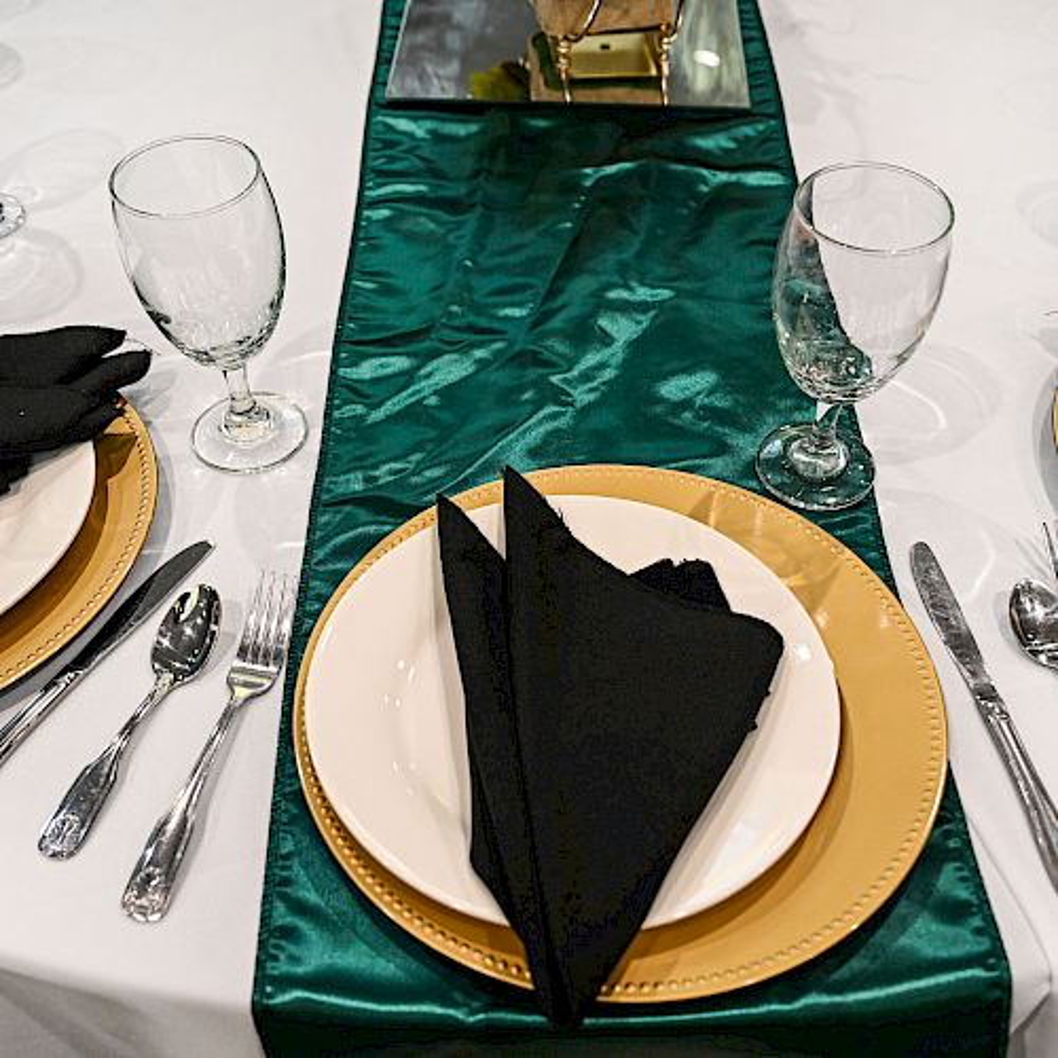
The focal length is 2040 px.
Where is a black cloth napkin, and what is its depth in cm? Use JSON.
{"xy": [591, 728], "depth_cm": 96.5}
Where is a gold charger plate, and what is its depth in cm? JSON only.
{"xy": [847, 815], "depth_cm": 97.1}
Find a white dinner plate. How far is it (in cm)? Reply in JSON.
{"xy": [424, 716], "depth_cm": 101.0}
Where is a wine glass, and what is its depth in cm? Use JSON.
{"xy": [851, 316], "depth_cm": 113.0}
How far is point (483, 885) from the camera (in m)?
0.928
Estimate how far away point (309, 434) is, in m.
1.264
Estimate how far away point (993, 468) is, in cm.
121.1
